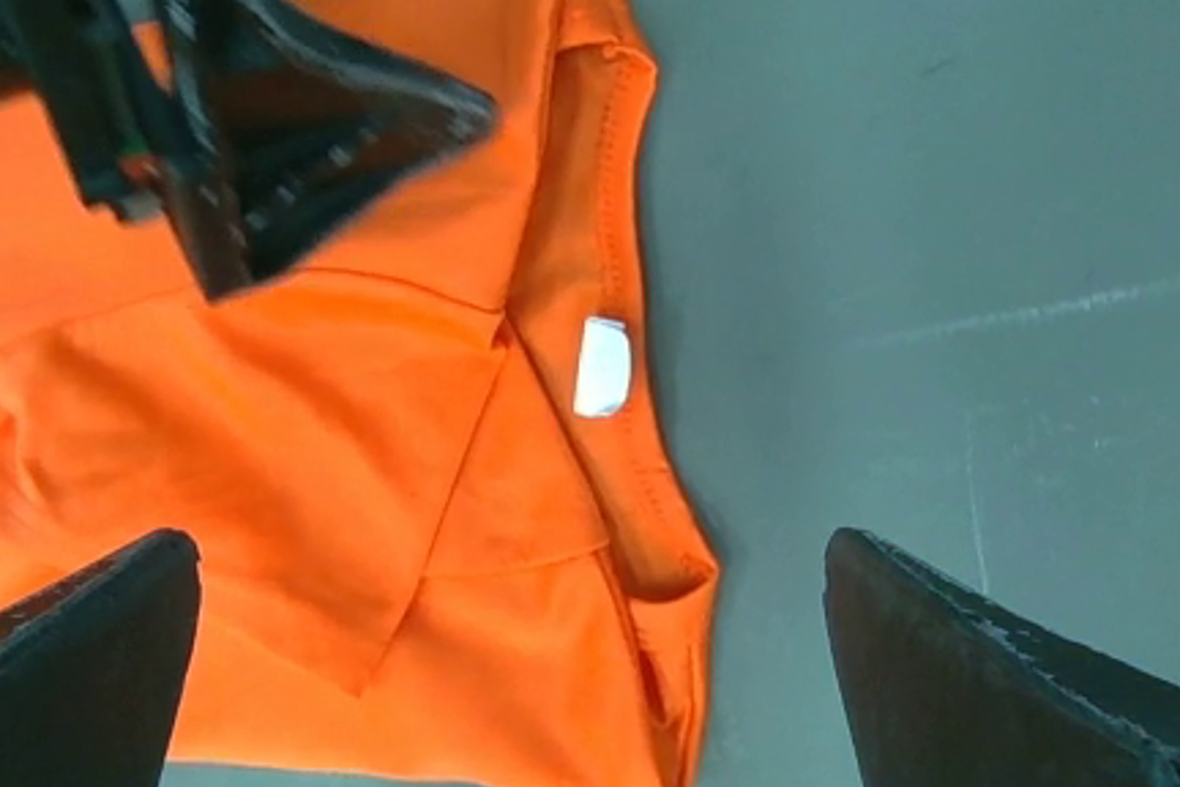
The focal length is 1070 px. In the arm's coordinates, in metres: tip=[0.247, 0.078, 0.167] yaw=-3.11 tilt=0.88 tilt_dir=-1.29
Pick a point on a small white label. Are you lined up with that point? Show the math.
Small white label: at (605, 356)
Going straight down, the gripper lands at: (681, 463)
Gap right in the image ≈ -0.020 m
Gap up in the image ≈ 0.030 m
Image right, in the arm's axes = (cos(yaw), sin(yaw)) = (cos(-3.11), sin(-3.11)) = (-1.000, -0.032)
Image up, in the arm's axes = (-sin(yaw), cos(yaw)) = (0.032, -1.000)
Move = gap right · image right + gap up · image up = -0.020 · (-1.000, -0.032) + 0.030 · (0.032, -1.000) = (0.021, -0.029) m
Target = tip + move = (0.247, 0.078) + (0.021, -0.029) = (0.268, 0.049) m
Length of the move = √(0.021² + (-0.029)²) = 0.036 m
Lined up (within 0.02 m)? 0.036 ≥ 0.02, so no
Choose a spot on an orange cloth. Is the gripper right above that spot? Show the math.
Orange cloth: at (460, 575)
Going straight down, the gripper lands at: (681, 463)
Gap right in the image ≈ -0.061 m
Gap up in the image ≈ -0.032 m
Image right, in the arm's axes = (cos(yaw), sin(yaw)) = (cos(-3.11), sin(-3.11)) = (-1.000, -0.032)
Image up, in the arm's axes = (-sin(yaw), cos(yaw)) = (0.032, -1.000)
Move = gap right · image right + gap up · image up = -0.061 · (-1.000, -0.032) + (-0.032) · (0.032, -1.000) = (0.060, 0.034) m
Target = tip + move = (0.247, 0.078) + (0.060, 0.034) = (0.307, 0.112) m
Length of the move = √(0.060² + 0.034²) = 0.069 m
Lined up (within 0.02 m)? 0.069 ≥ 0.02, so no
